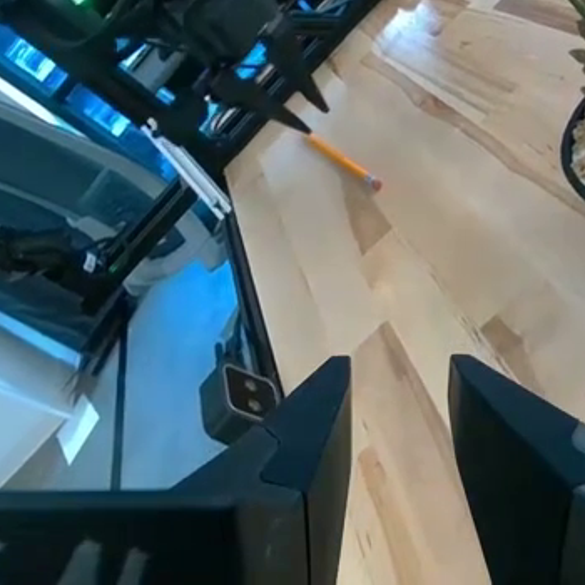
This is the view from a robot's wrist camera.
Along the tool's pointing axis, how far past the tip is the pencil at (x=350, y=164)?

~0.395m

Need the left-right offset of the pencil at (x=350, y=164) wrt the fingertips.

0.015m left

